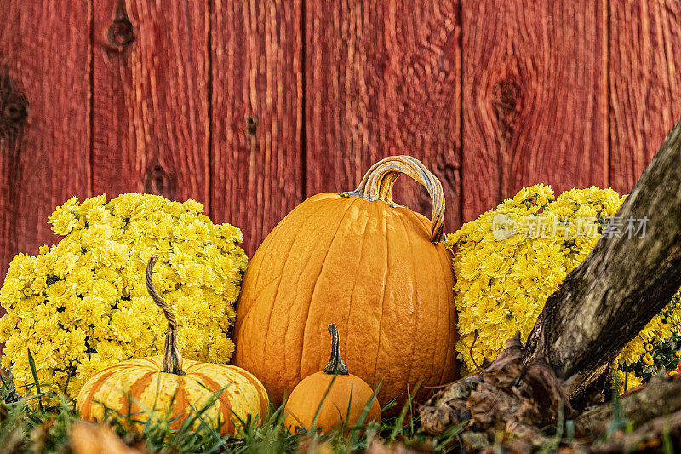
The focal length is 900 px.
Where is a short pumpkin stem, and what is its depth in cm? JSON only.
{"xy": [172, 326], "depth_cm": 101.2}
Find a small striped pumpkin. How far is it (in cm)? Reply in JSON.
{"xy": [173, 387], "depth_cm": 99.5}
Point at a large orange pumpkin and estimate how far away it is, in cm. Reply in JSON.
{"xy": [352, 289], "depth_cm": 114.9}
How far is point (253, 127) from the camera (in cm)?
143.7
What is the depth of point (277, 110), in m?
1.44
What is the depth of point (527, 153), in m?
1.43
